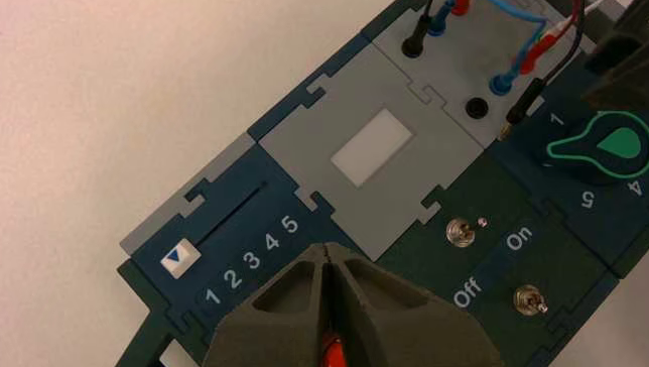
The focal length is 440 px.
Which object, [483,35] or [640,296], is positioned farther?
[640,296]

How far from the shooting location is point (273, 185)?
0.263 meters

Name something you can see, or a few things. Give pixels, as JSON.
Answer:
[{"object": "blue wire", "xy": [503, 6]}]

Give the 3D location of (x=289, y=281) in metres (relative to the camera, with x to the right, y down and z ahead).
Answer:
(-0.008, 0.021, 0.093)

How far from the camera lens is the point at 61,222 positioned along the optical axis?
332 mm

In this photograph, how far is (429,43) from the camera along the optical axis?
292mm

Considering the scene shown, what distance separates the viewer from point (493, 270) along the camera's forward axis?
10.42 inches

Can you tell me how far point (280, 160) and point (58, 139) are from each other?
0.685 feet

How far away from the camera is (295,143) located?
27.0cm

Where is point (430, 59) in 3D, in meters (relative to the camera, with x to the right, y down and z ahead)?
(0.069, -0.081, 0.289)

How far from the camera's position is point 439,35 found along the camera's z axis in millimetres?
293

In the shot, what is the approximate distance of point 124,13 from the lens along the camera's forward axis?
14.67 inches

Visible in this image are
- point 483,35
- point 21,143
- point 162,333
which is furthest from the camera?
point 21,143

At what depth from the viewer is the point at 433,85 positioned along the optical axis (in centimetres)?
28.6

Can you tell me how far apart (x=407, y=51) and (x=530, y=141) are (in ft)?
0.317

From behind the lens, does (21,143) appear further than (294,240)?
Yes

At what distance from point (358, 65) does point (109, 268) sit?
0.791ft

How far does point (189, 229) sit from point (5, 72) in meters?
0.250
